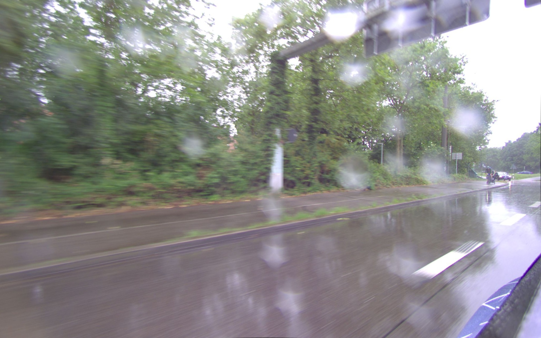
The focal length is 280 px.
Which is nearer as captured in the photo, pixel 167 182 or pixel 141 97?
pixel 167 182

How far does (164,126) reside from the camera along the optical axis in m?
10.2

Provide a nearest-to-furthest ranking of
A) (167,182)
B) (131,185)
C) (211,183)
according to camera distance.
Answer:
(131,185) → (167,182) → (211,183)

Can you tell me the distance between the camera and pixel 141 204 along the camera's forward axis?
8.49 metres

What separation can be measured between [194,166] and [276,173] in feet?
11.7

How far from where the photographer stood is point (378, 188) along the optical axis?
17409 mm

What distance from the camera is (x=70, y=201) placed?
7521 mm

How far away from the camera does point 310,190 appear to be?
45.2ft

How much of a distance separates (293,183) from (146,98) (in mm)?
7645

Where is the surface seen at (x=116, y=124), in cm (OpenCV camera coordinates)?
(-531, -141, 989)

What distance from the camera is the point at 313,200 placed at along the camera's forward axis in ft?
36.9

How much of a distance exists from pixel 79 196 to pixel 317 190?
32.9 feet

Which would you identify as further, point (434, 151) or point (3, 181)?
point (434, 151)

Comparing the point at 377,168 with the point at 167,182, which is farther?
the point at 377,168

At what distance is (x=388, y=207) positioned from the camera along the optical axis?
10.8 meters

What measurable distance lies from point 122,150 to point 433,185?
2120cm

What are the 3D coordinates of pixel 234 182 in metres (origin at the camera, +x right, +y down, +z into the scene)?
(-1.27, 0.62, 11.07)

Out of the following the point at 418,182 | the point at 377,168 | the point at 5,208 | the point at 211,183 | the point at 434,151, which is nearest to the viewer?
the point at 5,208

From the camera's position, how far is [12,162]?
6.90m

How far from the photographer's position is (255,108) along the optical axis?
64.6 ft

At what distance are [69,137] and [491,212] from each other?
48.3 feet

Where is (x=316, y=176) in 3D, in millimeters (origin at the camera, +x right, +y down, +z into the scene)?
(2705, 562, 15133)

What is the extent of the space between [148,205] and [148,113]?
15.0 feet
